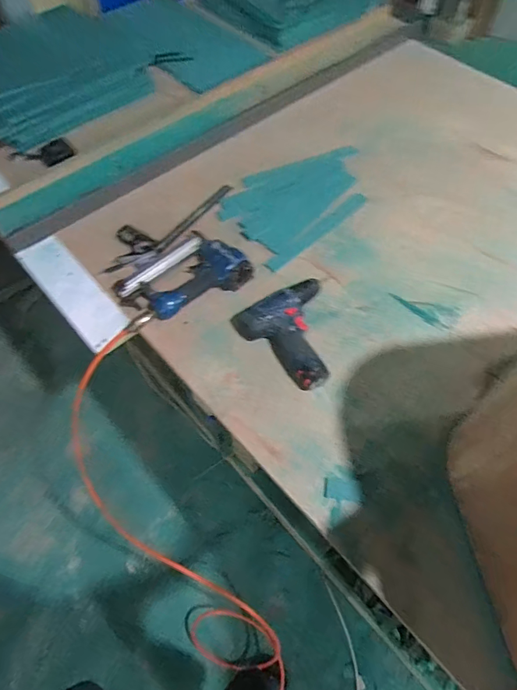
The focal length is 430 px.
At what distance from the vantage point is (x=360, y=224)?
0.940 metres

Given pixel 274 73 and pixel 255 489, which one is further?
pixel 255 489

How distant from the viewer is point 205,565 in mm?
1328

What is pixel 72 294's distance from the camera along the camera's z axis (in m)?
0.837

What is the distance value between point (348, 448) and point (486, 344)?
31.8 cm

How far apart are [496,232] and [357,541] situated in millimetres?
697

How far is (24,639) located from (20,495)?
1.381 feet

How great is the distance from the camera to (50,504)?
1430 millimetres

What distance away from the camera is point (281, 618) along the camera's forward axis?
1.279 m

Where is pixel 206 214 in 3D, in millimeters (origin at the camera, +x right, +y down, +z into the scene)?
(-113, -285, 929)

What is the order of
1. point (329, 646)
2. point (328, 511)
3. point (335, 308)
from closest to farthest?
point (328, 511)
point (335, 308)
point (329, 646)

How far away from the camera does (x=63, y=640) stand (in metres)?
1.200

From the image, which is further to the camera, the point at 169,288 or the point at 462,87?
the point at 462,87

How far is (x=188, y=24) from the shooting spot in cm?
125.0

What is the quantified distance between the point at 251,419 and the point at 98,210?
597mm

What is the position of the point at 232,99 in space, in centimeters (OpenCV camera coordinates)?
(-6.5, -60.3, 105.1)

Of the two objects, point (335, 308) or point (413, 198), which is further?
point (413, 198)

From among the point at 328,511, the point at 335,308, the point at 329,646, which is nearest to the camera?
the point at 328,511

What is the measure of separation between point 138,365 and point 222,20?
3.579 ft

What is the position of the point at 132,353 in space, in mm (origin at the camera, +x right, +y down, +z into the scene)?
(-424, 28, 1435)

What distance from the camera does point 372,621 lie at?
1.104 m

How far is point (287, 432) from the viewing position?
699mm

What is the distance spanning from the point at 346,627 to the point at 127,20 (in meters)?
1.840
